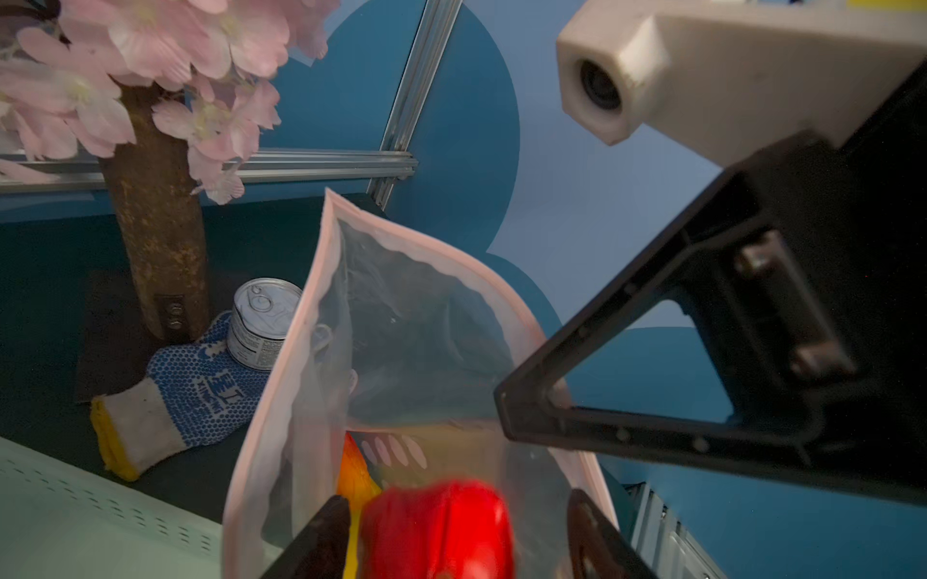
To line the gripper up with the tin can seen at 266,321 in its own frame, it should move 182 mm to the left and 57 mm down.
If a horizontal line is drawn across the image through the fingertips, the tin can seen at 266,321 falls above it.
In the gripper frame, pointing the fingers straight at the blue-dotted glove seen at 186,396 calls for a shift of 247 mm to the left and 107 mm down.
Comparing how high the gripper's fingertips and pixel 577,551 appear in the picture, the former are higher.
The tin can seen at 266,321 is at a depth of 309 mm.
